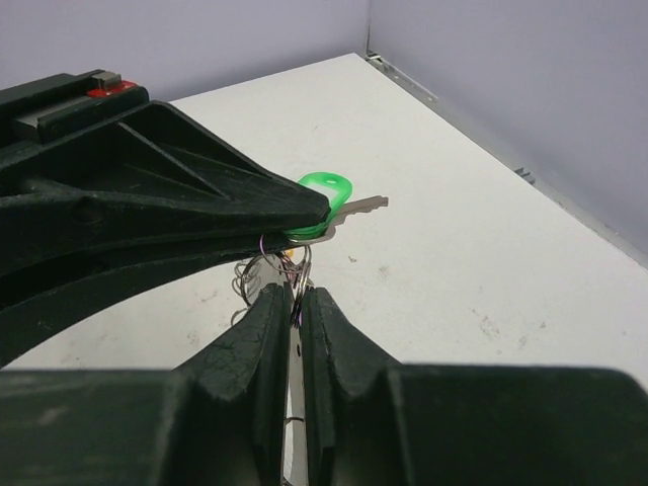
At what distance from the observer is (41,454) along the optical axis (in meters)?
0.029

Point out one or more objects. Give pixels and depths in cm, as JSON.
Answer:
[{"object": "green key", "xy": [329, 190], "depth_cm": 17.5}]

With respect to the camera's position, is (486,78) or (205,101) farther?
(205,101)

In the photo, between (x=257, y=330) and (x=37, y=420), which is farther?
(x=257, y=330)

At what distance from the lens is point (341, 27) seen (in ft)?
2.739

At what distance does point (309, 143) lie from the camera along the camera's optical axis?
65.9 cm

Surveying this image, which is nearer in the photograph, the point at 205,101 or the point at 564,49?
the point at 564,49

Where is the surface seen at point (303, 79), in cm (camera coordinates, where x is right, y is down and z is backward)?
(-3.8, -29.5, -79.1)

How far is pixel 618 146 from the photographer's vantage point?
530 millimetres

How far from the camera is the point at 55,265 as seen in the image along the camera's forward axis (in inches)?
5.04

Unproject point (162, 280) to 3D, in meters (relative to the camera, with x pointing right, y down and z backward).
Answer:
(-0.055, 0.013, -0.148)

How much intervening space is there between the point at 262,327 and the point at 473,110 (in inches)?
27.53

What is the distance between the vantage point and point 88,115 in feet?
0.465

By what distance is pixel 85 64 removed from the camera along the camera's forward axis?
25.66 inches

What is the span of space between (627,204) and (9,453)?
0.655 metres

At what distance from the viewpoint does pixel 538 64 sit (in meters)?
0.582

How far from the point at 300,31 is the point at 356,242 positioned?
0.479 m

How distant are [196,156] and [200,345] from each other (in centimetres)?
29.9
